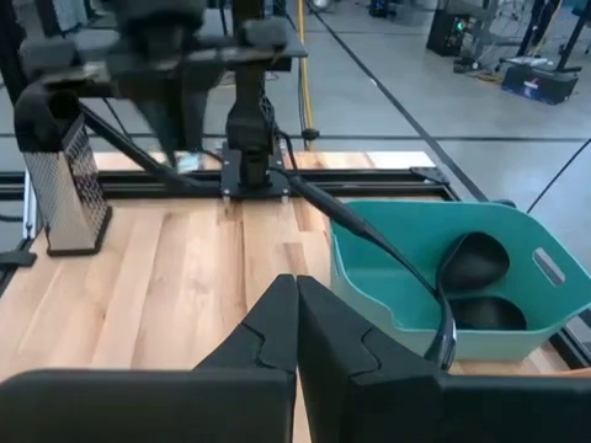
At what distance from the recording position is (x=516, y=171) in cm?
281.8

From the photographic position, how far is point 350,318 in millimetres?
80

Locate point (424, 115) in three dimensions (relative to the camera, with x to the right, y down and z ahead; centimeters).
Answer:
(110.8, -92.5, 355.9)

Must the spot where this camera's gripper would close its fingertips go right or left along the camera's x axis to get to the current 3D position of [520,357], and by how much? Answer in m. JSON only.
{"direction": "right", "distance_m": 0.262}

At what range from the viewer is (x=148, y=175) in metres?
0.744

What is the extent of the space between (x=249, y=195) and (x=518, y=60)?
4.593 metres

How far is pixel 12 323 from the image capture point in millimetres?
475

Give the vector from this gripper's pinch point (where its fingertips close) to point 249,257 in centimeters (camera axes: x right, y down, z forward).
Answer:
(-7.4, 3.7, 50.4)

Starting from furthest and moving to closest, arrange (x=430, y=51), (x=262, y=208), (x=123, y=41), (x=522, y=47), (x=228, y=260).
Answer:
(x=430, y=51) > (x=522, y=47) > (x=262, y=208) > (x=228, y=260) > (x=123, y=41)

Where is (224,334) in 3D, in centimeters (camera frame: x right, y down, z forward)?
(-9.0, 14.2, 49.6)

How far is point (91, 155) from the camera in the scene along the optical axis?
1.980ft

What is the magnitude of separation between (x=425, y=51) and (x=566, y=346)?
5632 millimetres

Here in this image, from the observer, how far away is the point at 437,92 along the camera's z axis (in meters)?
4.061

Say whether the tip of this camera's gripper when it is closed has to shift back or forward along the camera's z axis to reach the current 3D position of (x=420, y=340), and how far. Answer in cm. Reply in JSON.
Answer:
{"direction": "forward", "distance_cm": 33.4}

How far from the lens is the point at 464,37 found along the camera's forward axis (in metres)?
5.082

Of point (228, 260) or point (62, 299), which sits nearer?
point (62, 299)

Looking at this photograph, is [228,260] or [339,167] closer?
[228,260]

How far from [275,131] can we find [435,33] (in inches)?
215.82

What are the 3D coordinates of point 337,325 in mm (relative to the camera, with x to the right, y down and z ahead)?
(8, 20, 76)

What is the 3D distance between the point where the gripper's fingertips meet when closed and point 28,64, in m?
0.251

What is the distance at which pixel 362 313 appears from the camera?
1.404 feet

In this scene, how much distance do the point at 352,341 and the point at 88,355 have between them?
481 mm

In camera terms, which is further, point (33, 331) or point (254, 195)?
point (254, 195)

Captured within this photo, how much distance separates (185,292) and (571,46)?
5.256 m

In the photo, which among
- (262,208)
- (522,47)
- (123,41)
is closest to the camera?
(123,41)

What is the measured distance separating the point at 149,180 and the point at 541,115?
3941mm

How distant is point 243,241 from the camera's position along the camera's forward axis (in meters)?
0.643
